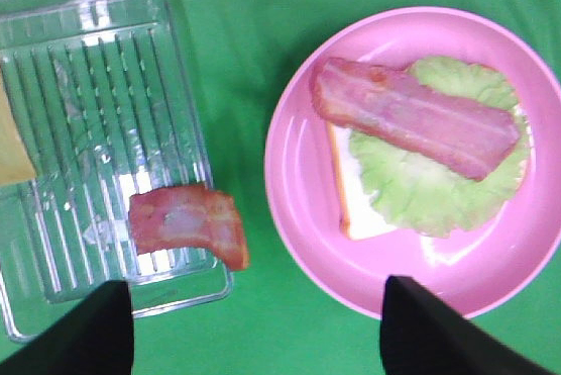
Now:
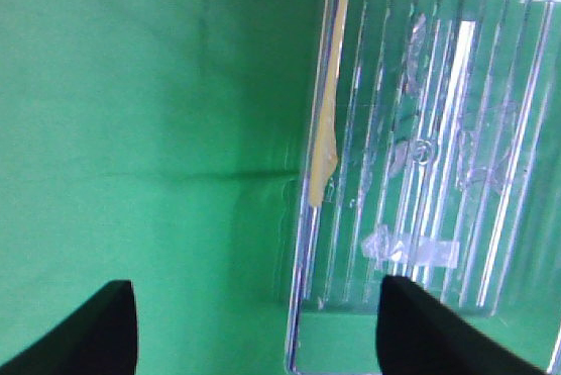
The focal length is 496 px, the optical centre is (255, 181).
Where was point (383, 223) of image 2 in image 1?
[96, 214]
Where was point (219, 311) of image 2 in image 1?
out of view
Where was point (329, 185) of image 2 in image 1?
[42, 197]
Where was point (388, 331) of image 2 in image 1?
on the gripper
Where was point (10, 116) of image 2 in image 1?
out of view
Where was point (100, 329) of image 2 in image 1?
on the gripper
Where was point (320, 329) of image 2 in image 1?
hidden
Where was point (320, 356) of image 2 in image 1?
hidden
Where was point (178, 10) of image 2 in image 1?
out of view
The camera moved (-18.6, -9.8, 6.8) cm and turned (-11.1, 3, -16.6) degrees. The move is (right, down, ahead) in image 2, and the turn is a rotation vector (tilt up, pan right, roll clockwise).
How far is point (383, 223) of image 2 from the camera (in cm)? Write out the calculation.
In image 1: (96, 214)
Lens distortion: small
Without the rotation = (96, 214) rotated by (11.1, -3, 16.6) degrees = (76, 66)
Shift in x = 76 - 383 = -307 px
Pixels from centre = 76 - 255 = -179 px
Depth = (focal length * move right - pixels from centre * move ahead) / shift = (496 * (-18.6) - (-179) * 6.8) / (-307) = (-9225.6 - (-1217.2)) / (-307) = -8008.4 / (-307) = 26.1 cm
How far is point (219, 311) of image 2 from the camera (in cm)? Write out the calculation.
In image 1: out of view, so can't triangulate
Estimated depth ~ 27.0 cm
